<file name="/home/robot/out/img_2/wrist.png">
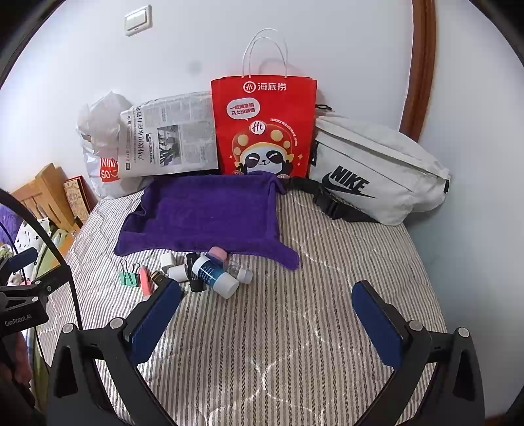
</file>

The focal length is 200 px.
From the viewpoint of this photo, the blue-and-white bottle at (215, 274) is 29.8cm away.
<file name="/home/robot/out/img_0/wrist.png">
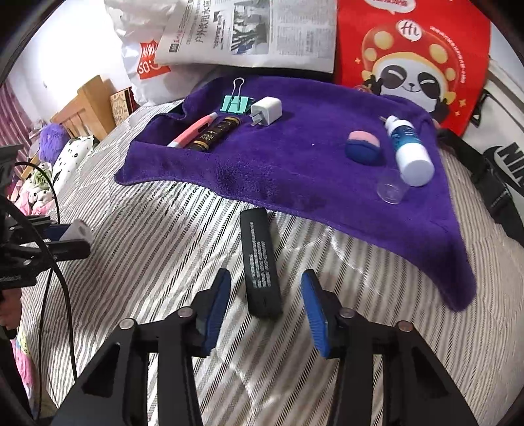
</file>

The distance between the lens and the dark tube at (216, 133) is 20.9cm.
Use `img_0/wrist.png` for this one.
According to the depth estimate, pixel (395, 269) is 12.4cm from the camera.
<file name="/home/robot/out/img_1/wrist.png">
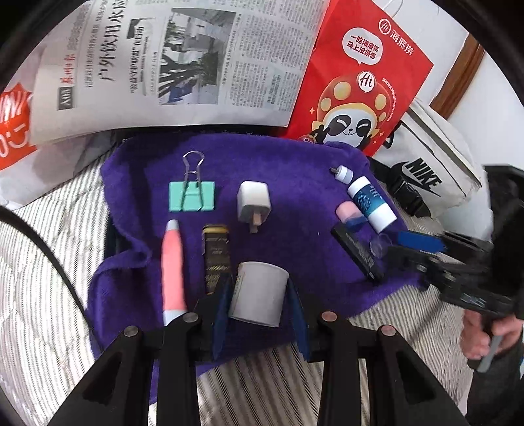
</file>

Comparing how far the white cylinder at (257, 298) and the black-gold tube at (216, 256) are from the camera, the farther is the black-gold tube.
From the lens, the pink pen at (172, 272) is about 13.5cm away.
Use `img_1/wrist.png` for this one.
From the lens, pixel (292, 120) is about 23.4cm away.
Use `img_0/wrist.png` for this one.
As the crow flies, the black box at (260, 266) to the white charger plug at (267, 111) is 17.4cm.
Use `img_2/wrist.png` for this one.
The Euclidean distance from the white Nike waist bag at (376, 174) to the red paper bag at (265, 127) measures 26.5cm.
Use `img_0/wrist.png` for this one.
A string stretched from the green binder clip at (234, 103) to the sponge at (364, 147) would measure 18.3cm.
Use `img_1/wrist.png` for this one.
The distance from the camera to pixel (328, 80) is 19.1cm.
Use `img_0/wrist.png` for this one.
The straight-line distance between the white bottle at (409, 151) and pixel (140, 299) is 26.4cm.
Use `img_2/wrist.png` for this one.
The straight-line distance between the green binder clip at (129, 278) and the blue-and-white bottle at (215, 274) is 18.5cm.
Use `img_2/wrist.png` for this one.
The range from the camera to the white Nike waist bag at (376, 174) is 36.8cm.
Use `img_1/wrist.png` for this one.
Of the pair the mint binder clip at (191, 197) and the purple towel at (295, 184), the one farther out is the purple towel.
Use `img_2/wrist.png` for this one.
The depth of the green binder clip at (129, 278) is 31.1cm.
